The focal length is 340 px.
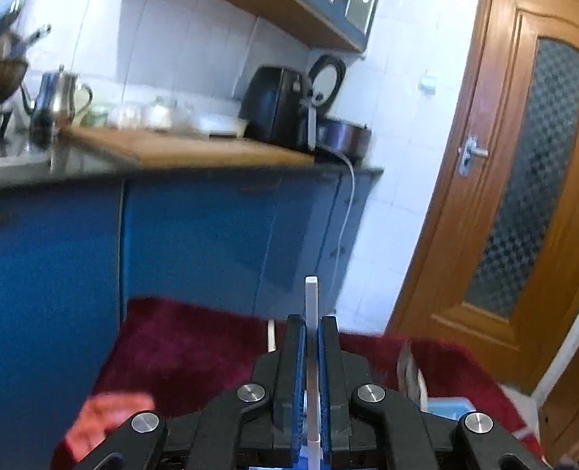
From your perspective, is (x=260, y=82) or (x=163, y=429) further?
(x=260, y=82)

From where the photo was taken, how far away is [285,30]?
1.354 m

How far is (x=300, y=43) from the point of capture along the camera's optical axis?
148.9 centimetres

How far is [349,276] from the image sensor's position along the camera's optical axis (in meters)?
1.698

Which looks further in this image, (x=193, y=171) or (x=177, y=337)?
(x=193, y=171)

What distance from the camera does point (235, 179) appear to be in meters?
0.744

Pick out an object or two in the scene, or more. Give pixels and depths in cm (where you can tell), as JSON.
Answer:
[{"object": "air fryer", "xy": [275, 108], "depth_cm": 110.0}, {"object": "wooden door", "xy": [522, 200], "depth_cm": 120.5}, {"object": "white chopstick", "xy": [311, 300]}]

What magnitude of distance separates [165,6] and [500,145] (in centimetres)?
137.9

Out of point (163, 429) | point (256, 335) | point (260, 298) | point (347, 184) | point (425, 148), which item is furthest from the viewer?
point (425, 148)

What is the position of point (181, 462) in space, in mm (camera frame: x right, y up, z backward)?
(-25, -51, -63)

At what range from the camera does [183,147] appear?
65.9cm

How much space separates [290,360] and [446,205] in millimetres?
1460

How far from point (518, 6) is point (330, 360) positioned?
1715 mm

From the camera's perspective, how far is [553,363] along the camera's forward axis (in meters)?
1.186

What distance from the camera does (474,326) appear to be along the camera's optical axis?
1379 millimetres

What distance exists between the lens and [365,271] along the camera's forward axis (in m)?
1.651

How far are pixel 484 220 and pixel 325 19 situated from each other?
3.443 ft

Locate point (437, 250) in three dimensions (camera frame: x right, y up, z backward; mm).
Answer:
(657, -68, -1428)
